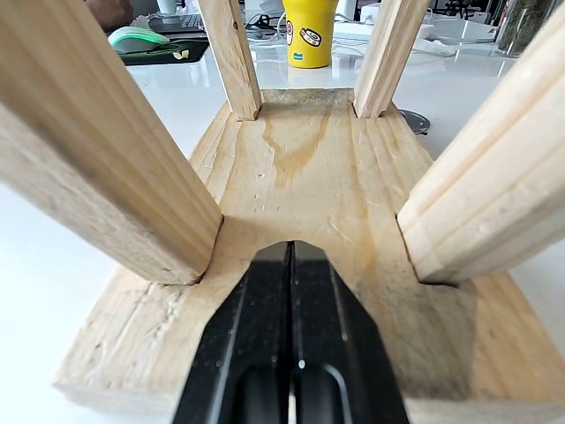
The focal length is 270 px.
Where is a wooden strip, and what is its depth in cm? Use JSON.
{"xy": [139, 221], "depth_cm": 7.8}
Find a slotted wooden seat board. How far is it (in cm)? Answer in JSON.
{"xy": [314, 174], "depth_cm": 14.9}
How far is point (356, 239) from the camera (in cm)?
11.2
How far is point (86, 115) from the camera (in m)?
0.065
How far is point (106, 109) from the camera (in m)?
0.066
